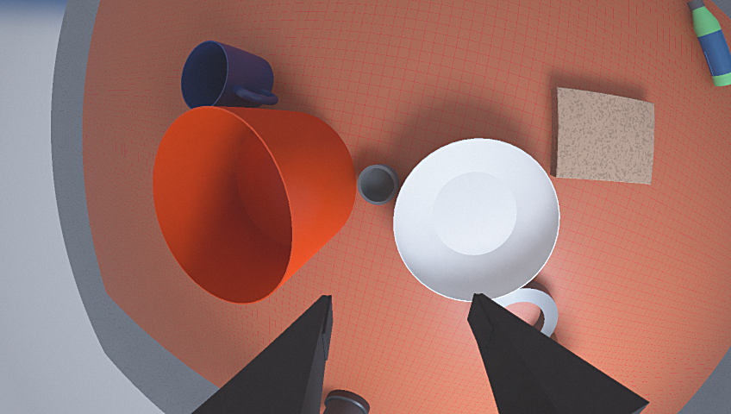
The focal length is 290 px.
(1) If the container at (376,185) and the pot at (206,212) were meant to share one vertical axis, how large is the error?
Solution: 0.127 m
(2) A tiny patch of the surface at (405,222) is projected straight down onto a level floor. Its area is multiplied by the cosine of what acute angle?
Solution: 52°
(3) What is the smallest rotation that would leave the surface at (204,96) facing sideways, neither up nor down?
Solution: 2°
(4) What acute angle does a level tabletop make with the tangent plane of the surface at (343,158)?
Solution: 89°
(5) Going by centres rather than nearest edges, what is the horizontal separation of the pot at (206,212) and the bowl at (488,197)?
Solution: 0.241 m
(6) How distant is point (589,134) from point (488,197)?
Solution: 0.141 m
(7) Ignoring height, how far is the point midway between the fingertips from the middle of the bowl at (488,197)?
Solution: 0.054 m
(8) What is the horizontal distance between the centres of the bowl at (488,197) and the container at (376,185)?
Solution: 0.118 m
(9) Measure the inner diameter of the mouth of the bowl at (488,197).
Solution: 0.175 m
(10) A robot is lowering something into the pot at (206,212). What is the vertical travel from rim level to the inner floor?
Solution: 0.149 m
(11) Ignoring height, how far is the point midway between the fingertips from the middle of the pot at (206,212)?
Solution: 0.189 m
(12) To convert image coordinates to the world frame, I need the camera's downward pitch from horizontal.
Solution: 68°
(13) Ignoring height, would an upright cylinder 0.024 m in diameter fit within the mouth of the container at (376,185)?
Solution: Yes
